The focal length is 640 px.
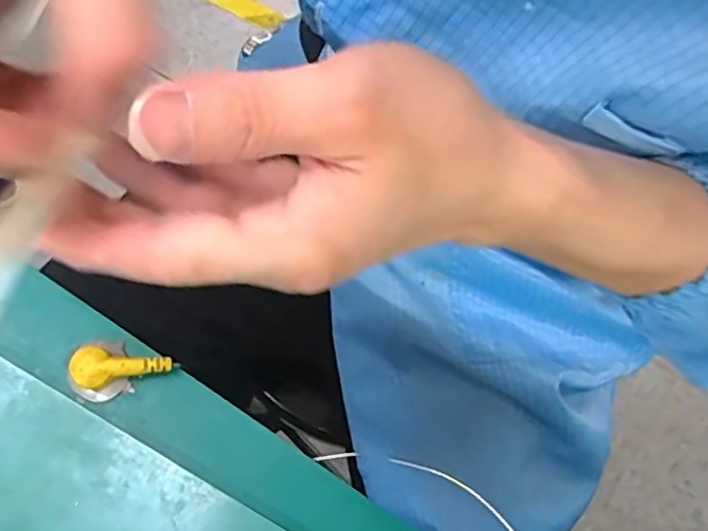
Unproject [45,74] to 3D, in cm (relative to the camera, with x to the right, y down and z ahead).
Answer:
(-7.8, -4.6, 16.1)

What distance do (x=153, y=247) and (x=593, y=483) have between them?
15.59 inches

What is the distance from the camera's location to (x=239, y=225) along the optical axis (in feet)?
0.590

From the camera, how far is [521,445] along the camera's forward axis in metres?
0.434

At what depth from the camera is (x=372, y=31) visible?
31.0 centimetres

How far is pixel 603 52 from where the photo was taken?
0.258 metres

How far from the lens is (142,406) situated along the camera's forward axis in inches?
9.53

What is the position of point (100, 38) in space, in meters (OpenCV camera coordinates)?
(-0.065, -0.057, 0.167)

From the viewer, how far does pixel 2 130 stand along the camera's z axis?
0.512 ft

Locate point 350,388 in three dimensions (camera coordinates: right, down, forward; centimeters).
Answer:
(-0.4, 8.7, 43.6)

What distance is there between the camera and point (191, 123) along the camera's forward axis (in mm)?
165

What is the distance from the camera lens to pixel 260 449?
0.242m

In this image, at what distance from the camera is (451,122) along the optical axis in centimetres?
18.6

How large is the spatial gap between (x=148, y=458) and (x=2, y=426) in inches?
2.31
